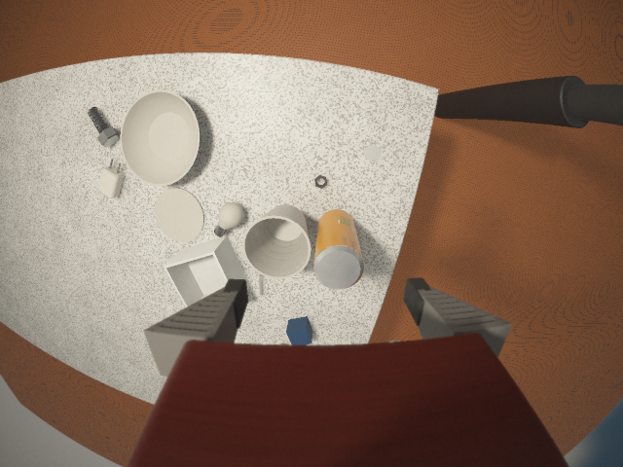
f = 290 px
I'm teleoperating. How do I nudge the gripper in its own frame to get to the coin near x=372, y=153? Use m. Right 0.078 metres / up 0.051 metres / forward 0.270 metres
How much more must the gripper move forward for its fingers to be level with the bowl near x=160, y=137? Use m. 0.288 metres
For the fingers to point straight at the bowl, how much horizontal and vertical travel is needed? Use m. Left 0.232 metres / up 0.083 metres
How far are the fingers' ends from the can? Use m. 0.152 metres
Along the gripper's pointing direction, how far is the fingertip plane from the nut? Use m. 0.273 metres
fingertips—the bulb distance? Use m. 0.282 metres
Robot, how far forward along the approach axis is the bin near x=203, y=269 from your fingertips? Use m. 0.295 metres
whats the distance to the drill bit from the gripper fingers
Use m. 0.337 metres
